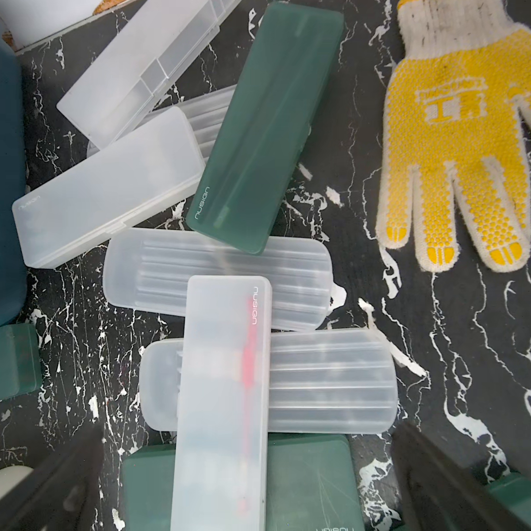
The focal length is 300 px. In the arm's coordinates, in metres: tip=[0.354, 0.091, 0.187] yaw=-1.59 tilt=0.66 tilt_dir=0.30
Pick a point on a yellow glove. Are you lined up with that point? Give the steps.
Yellow glove: at (474, 72)
Spot straight below the gripper: (295, 363)
Error right in the image ≈ 0.154 m
Error up in the image ≈ 0.226 m
Image right, in the arm's axes = (cos(yaw), sin(yaw)) = (cos(-1.59), sin(-1.59)) = (-0.019, -1.000)
Image up, in the arm's axes = (-sin(yaw), cos(yaw)) = (1.000, -0.019)
Move = error right × image right + error up × image up = 0.154 × (-0.019, -1.000) + 0.226 × (1.000, -0.019) = (0.223, -0.158) m
Target = tip + move = (0.354, 0.091) + (0.223, -0.158) = (0.577, -0.067) m
Distance to move = √(0.223² + (-0.158)²) = 0.273 m
Lined up (within 0.02 m)? 0.273 ≥ 0.02, so no
